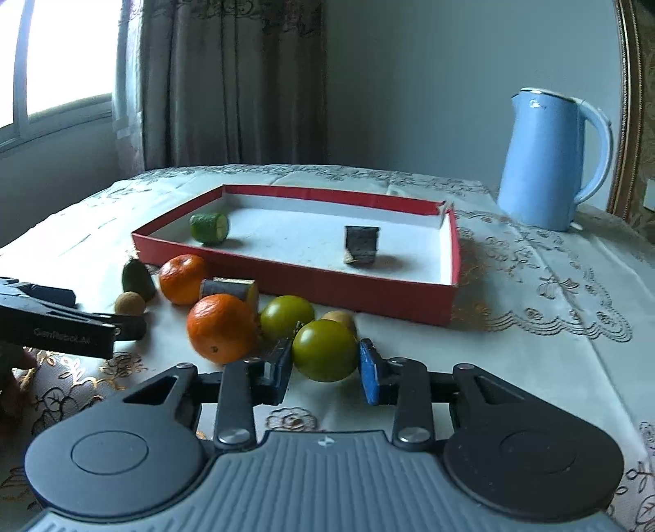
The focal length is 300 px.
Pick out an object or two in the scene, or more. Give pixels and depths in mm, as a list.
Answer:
- blue kettle [549,164]: 370 mm
- green round fruit [324,351]: 129 mm

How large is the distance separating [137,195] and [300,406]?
584 millimetres

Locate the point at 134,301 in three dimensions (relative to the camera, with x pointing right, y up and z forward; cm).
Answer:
(-15.0, -2.3, 20.9)

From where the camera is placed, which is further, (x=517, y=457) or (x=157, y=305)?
(x=157, y=305)

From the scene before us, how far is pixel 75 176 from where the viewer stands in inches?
28.46

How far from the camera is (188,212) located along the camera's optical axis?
365 millimetres

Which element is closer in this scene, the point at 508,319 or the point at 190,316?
the point at 190,316

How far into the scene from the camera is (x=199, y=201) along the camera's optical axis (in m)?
0.38

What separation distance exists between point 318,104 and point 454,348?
1364 mm

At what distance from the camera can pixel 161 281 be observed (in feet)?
0.73

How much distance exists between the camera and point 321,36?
1116 millimetres

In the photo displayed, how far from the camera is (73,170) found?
2.327 ft

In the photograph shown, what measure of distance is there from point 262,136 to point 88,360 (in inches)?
42.77

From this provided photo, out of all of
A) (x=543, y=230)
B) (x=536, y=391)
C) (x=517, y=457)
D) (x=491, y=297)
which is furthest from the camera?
(x=543, y=230)

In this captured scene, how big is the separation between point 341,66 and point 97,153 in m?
1.06

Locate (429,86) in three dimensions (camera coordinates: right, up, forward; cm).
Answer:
(41.8, 74.2, 100.9)

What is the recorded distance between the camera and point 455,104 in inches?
38.96

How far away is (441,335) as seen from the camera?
0.686 ft
